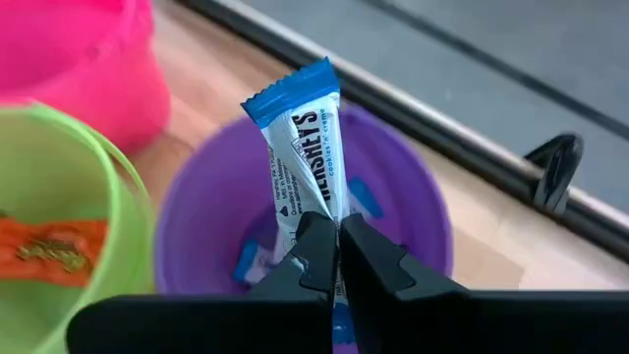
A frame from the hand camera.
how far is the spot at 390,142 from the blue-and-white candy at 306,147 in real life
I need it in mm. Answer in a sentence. The vector from the blue-and-white candy at 306,147 to the spot at 390,142 has a length of 88 millimeters.
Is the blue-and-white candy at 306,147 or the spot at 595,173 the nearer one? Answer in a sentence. Of the blue-and-white candy at 306,147 and the spot at 595,173, the camera is closer to the blue-and-white candy at 306,147.
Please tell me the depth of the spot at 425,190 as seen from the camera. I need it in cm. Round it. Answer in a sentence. The distance between the lens and the spot at 425,190 is 18 centimeters.
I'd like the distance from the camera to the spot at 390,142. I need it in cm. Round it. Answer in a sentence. From the viewpoint of this photo, the spot at 390,142 is 18 centimeters away.
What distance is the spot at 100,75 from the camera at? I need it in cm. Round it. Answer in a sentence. From where the picture was taken, the spot at 100,75 is about 20 centimeters away.
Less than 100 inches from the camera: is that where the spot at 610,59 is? Yes.
